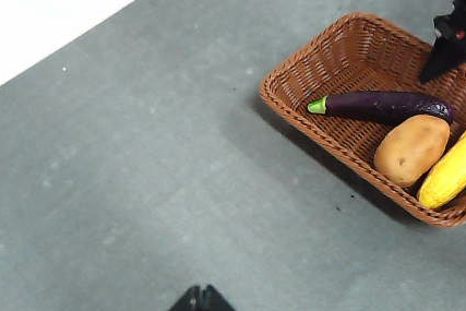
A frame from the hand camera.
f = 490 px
Input: Reading the picture upward from its lower edge, which comes last, the yellow corn cob or the purple eggplant?
A) the yellow corn cob
B) the purple eggplant
Output: B)
Input: Splitting the photo down the middle, which half would be safe to throw away if the potato is needed, left or right?
A) left
B) right
Output: A)
Input: With sorted(objs, key=lambda o: o.x), would the yellow corn cob appear before or after a detection at the image's centre column?
A) before
B) after
Output: B)
Input: Which piece, right or left, would the purple eggplant land in if the picture were sliced top to bottom at a point between the yellow corn cob and the purple eggplant?
A) left
B) right
Output: A)
Input: With y growing downward, would a filter keeping objects whose y is smaller than the y of the purple eggplant keep the yellow corn cob?
A) no
B) yes
Output: A)
Input: Pulling the potato toward the side edge of the photo it's closest to: left or right?
A) right
B) left
Output: A)
